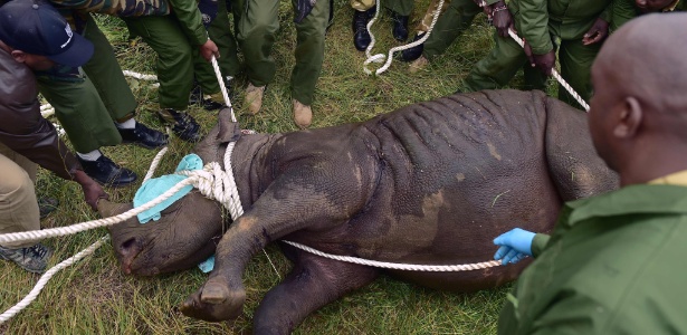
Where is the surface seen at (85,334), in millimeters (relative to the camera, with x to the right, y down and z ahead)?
(-1428, 924, 3373)

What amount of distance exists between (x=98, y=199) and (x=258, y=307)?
3.83 feet

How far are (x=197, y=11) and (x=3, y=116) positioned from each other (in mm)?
1412

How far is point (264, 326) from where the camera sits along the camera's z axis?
3227 millimetres

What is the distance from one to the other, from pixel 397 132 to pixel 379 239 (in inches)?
24.9

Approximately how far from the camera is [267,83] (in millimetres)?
4840

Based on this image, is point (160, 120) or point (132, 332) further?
point (160, 120)

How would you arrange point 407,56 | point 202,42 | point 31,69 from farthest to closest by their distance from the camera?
point 407,56 > point 202,42 > point 31,69

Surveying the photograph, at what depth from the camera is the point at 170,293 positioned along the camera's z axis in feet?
11.7

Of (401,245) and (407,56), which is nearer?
(401,245)

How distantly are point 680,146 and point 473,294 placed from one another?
2.50 metres

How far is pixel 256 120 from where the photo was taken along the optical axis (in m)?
4.73

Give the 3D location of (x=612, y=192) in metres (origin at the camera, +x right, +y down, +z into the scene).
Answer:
(0.65, 0.06, 1.46)

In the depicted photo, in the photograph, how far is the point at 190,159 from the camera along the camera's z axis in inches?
144

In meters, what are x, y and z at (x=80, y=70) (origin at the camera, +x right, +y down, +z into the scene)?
(-1.58, -0.58, 3.67)

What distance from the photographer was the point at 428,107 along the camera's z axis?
3611 mm

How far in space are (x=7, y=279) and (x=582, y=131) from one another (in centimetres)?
347

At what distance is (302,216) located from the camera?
127 inches

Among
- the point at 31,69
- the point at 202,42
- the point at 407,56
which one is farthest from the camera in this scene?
the point at 407,56

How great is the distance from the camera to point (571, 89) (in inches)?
164

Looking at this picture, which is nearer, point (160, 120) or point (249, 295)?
point (249, 295)

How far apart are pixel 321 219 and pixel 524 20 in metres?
2.13

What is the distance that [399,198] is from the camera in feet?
11.0
